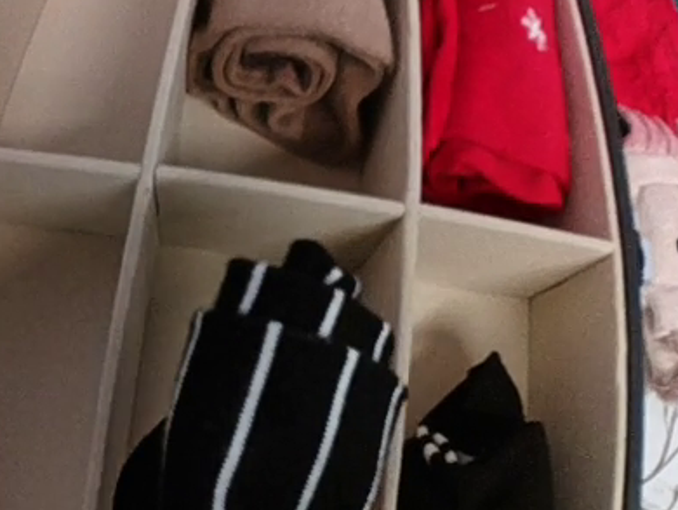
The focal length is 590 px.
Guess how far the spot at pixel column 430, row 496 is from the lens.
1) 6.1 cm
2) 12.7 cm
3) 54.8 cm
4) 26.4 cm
2
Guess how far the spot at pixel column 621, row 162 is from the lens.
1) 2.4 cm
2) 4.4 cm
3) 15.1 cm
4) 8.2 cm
3
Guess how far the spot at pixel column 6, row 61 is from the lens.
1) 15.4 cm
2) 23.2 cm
1
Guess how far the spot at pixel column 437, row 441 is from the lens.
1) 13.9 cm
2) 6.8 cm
1
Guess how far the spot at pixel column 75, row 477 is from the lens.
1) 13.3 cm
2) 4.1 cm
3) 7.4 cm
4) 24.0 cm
1
